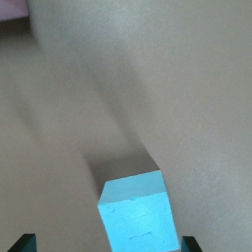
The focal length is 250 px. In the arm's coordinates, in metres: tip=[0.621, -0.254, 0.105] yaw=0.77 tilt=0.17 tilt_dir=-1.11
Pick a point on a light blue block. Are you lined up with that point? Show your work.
Light blue block: at (135, 216)
Spot straight below the gripper: (116, 211)
Error right in the image ≈ 0.018 m
Error up in the image ≈ -0.005 m
Image right, in the arm's axes = (cos(yaw), sin(yaw)) = (cos(0.77), sin(0.77)) = (0.718, 0.696)
Image up, in the arm's axes = (-sin(yaw), cos(yaw)) = (-0.696, 0.718)
Move = error right × image right + error up × image up = 0.018 × (0.718, 0.696) + (-0.005) × (-0.696, 0.718) = (0.016, 0.009) m
Goal = tip + move = (0.621, -0.254) + (0.016, 0.009) = (0.637, -0.245) m
Length of the move = √(0.016² + 0.009²) = 0.018 m
Lined up (within 0.02 m)? 0.018 < 0.02, so yes
